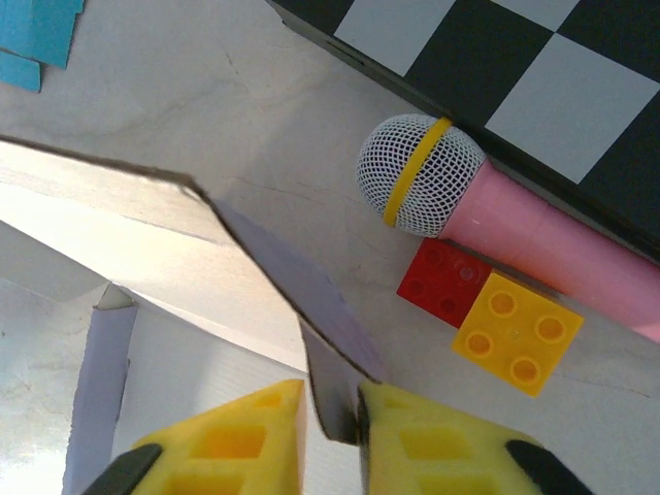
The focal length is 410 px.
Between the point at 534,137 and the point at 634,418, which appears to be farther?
the point at 634,418

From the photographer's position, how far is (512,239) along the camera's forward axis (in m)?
0.156

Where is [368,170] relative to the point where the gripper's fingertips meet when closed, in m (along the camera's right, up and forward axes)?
(0.017, 0.068, 0.076)

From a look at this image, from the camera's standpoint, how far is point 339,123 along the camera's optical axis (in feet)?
0.729

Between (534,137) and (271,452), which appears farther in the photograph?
(534,137)

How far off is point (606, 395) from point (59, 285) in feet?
1.179

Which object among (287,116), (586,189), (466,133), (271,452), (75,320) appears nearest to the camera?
(271,452)

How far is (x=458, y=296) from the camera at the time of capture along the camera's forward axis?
179 millimetres

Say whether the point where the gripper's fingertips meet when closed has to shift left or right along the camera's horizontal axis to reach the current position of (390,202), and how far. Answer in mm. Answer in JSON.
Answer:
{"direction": "right", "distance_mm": 25}

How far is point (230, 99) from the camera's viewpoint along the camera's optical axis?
0.251 m

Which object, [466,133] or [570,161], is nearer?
[570,161]

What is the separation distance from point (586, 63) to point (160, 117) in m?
0.244

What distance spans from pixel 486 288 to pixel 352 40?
4.71 inches

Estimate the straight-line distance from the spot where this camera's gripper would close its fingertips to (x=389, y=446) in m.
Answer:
0.031

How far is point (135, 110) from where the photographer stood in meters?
0.283

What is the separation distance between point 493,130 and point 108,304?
25.1cm

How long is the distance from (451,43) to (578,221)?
8.6cm

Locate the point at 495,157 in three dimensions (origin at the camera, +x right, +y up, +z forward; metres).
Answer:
(0.072, 0.039, 0.171)

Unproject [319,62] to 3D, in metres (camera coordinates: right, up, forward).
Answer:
(-0.003, 0.105, 0.227)

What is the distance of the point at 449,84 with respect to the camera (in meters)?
0.161

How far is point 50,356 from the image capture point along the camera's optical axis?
0.321 metres

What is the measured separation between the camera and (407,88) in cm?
17.5

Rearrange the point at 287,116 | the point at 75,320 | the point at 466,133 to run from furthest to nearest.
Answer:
the point at 75,320, the point at 287,116, the point at 466,133

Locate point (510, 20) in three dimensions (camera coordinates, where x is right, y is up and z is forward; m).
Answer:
(0.070, 0.086, 0.152)

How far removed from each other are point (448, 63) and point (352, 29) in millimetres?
46

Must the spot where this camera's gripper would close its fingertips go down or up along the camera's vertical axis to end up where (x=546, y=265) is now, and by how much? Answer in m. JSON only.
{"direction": "up", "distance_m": 0.029}

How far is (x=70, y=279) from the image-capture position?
0.308 metres
